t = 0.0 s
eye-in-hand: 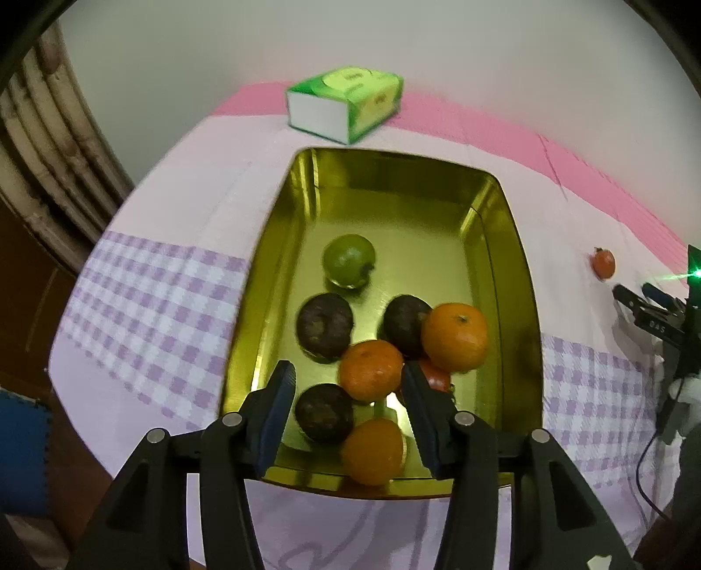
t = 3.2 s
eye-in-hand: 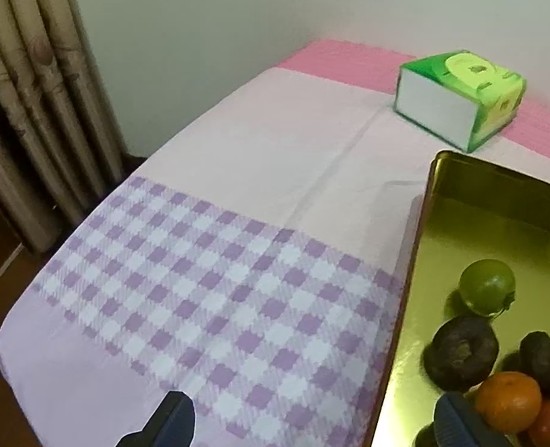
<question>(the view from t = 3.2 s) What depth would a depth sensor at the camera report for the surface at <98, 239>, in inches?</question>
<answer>11.1 in.</answer>
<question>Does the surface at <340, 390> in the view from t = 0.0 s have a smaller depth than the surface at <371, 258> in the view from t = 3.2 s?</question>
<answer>Yes.</answer>
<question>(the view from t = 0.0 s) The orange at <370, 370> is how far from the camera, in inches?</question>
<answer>5.6 in.</answer>
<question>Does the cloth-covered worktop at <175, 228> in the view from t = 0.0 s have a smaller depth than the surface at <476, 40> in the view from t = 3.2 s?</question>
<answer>Yes.</answer>
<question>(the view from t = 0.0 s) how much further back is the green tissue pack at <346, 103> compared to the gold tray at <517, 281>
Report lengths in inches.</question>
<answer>2.6 in.</answer>
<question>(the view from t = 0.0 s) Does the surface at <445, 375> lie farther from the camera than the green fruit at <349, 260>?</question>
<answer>No.</answer>
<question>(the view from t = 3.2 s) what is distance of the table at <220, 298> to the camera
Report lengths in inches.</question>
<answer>9.2 in.</answer>
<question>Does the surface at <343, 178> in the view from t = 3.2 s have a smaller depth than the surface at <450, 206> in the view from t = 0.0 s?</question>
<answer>No.</answer>
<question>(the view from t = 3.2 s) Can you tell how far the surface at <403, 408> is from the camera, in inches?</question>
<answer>6.9 in.</answer>
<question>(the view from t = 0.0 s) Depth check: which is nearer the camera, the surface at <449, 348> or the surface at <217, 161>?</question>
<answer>The surface at <449, 348>.</answer>
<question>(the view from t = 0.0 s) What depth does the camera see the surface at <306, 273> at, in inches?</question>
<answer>7.8 in.</answer>
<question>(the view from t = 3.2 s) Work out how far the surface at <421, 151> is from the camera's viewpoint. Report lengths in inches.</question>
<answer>12.9 in.</answer>
